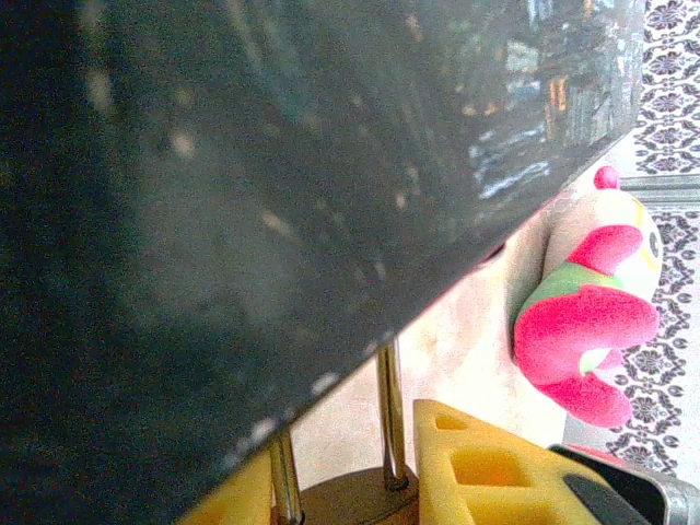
- Give me the range from the camera to pixel (451, 378). Answer in centimeters. Number only.
= 24.4
- Would you say the thin silvery shackle at (388, 416) or pixel (665, 482) is farther from the camera?
= pixel (665, 482)
- Find the depth of pixel (680, 93). Answer in centimeters. Number only.
= 46.0
- Checking: how far is pixel (339, 465) from my camera right now (centimeters)? Number only.
= 16.8
- Which one is less deep in the scene, pixel (571, 483) or pixel (430, 396)?
= pixel (571, 483)
- What's the camera depth reading for pixel (631, 423) (centimeters)? Number only.
= 52.7
- Please estimate how far the thin silvery shackle at (388, 416) lies from pixel (571, 483). Answer in centimeters. Number only.
= 3.2
